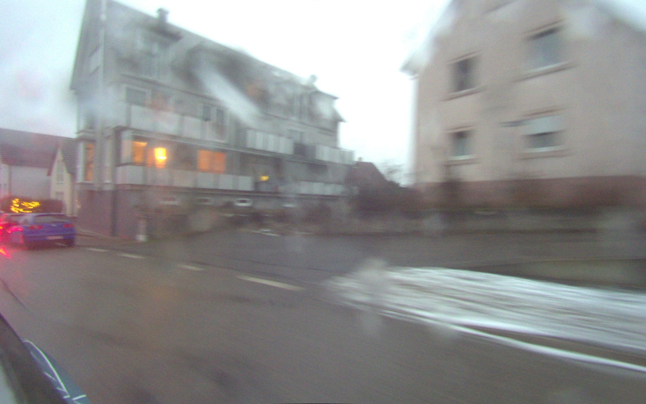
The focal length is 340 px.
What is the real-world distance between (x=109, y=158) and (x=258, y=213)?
8.75 metres

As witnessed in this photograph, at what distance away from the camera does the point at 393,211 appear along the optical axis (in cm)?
1113

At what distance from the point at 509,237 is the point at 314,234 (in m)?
6.29

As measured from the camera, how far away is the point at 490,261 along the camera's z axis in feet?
21.4

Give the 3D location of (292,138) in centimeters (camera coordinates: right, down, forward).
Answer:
(-203, -488, 2716)

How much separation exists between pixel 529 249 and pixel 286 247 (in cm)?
656

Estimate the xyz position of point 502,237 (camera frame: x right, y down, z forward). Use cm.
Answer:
(497, 96, 906)

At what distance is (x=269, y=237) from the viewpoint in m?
12.8

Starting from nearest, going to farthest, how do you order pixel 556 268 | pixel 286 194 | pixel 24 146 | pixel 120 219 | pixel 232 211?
pixel 556 268, pixel 120 219, pixel 232 211, pixel 286 194, pixel 24 146

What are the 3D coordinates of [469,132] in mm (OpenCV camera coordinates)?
(5826, -2558, 12868)

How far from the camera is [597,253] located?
6.28 meters

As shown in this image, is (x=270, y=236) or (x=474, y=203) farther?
(x=270, y=236)

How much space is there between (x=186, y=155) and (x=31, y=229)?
889cm

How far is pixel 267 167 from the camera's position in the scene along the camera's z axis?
2521 cm

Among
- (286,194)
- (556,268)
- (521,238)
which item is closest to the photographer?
(556,268)

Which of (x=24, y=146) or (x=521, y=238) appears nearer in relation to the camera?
(x=521, y=238)

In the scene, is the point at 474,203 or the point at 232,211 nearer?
the point at 474,203

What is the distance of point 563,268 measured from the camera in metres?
5.73

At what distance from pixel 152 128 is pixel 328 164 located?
1327 centimetres

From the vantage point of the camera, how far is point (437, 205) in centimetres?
1109

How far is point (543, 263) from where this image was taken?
231 inches

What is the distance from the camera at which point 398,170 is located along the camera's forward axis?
11469 mm

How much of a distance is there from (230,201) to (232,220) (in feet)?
13.1
